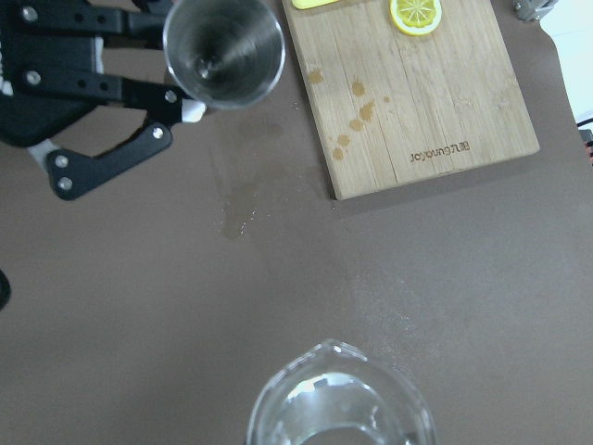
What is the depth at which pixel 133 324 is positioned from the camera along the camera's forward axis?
15.94 inches

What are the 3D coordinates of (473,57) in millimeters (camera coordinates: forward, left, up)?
(481, -198, 183)

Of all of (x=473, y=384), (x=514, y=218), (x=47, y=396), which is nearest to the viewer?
(x=47, y=396)

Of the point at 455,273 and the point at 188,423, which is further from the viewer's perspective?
the point at 455,273

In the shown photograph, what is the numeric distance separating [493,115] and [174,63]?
0.41 meters

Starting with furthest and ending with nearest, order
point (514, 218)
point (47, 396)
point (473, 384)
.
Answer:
point (514, 218), point (473, 384), point (47, 396)

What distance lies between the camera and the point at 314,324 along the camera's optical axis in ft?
1.41

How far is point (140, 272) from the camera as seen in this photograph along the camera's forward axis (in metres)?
0.41

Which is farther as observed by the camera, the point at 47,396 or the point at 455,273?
the point at 455,273

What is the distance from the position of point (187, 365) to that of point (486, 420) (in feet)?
1.01

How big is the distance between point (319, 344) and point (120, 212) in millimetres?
234

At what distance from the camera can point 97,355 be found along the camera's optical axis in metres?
0.40

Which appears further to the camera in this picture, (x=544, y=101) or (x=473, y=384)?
(x=544, y=101)

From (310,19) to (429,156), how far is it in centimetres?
19.4

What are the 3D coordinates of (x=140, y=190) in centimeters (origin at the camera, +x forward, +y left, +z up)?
(42.4, 15.5, 3.0)

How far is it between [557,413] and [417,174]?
29.3 centimetres

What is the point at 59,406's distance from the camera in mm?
385

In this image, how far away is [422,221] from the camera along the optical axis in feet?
1.52

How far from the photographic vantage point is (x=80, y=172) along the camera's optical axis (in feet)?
0.64

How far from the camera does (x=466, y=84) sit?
0.47m

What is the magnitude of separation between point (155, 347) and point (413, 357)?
256mm

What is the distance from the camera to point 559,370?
0.46 metres

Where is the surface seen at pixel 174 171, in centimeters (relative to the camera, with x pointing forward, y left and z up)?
(43.2, 12.4, 5.0)
